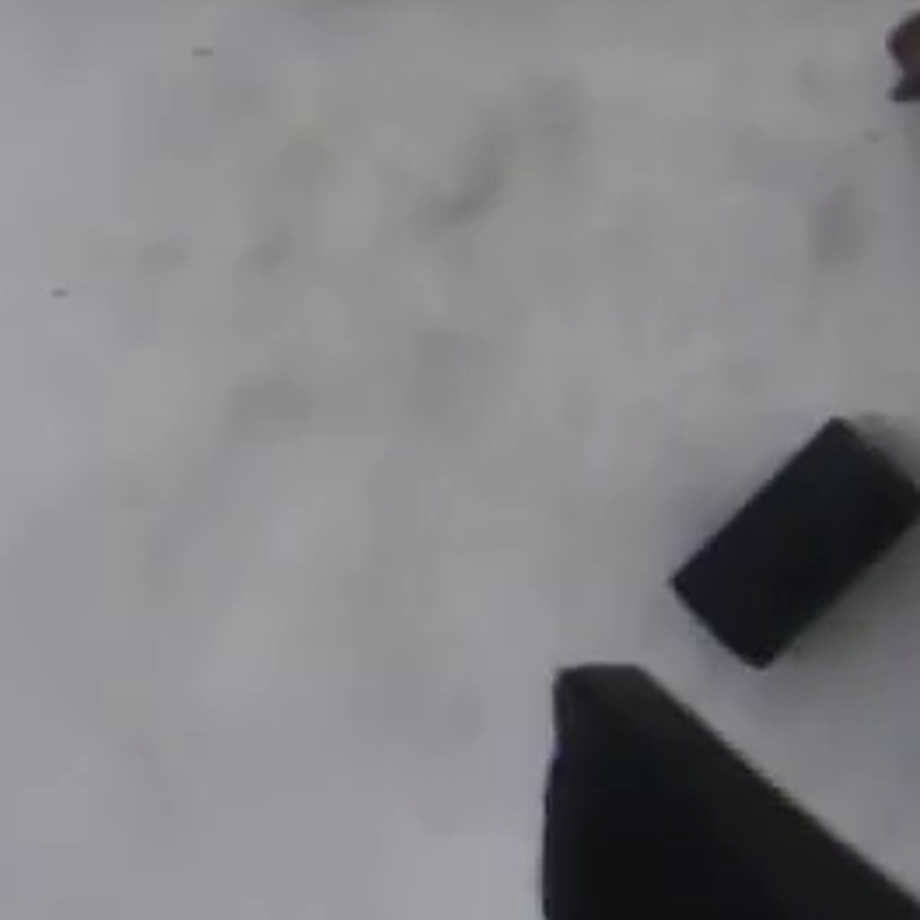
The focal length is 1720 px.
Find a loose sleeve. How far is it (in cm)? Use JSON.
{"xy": [802, 543], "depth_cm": 23.8}
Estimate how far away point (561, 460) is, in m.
0.266
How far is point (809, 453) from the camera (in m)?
0.242
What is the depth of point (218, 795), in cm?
28.1
